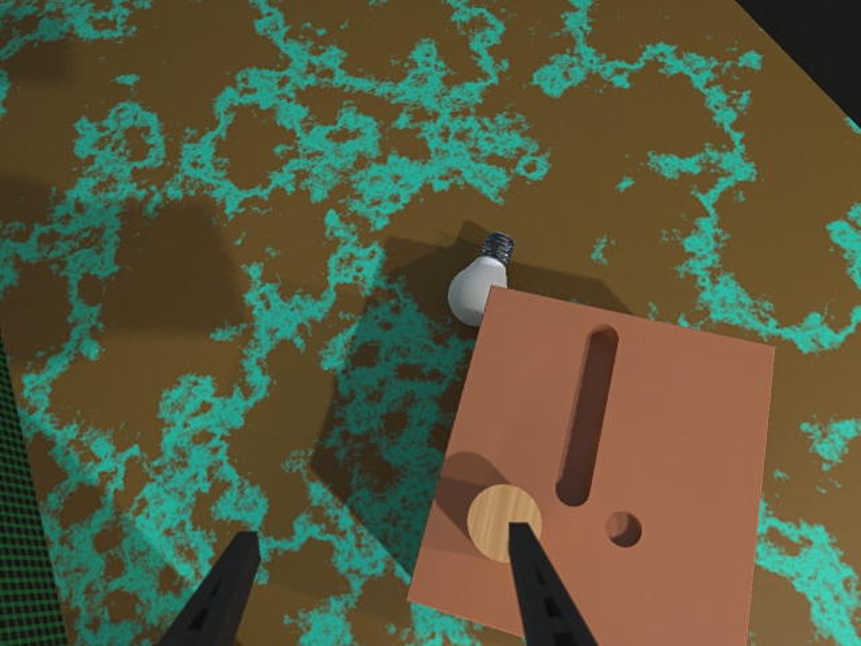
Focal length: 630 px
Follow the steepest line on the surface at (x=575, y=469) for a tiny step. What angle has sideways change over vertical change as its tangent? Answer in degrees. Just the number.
90
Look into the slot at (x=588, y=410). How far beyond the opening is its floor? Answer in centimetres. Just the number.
1
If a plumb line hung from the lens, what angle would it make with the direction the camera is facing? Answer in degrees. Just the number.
22
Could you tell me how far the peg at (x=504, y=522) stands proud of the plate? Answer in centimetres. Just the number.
2
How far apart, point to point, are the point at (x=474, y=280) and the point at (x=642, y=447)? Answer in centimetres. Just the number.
12
